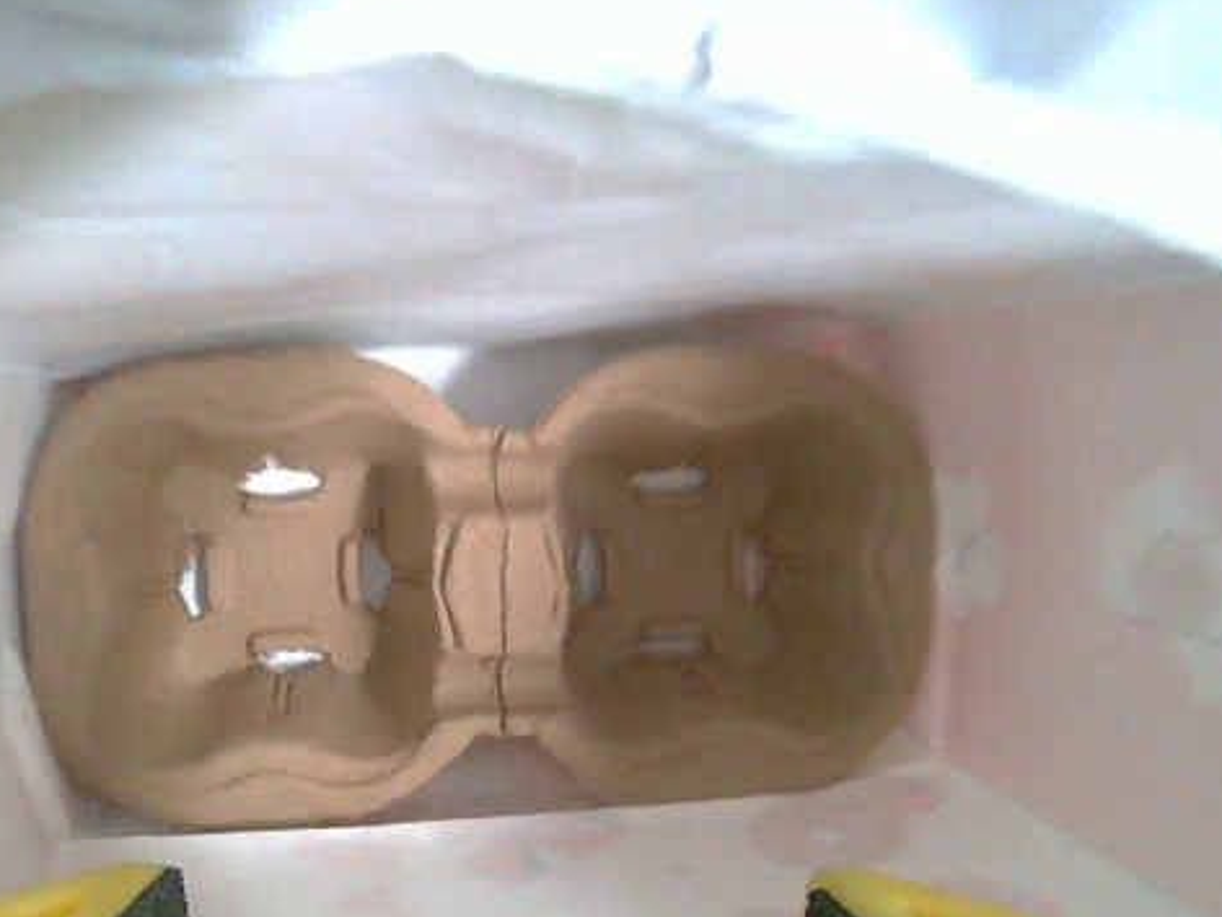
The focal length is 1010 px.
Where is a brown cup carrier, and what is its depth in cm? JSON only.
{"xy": [304, 581], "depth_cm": 25.5}
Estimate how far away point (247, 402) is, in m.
0.225
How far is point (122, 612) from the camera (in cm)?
23.7
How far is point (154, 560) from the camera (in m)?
0.244
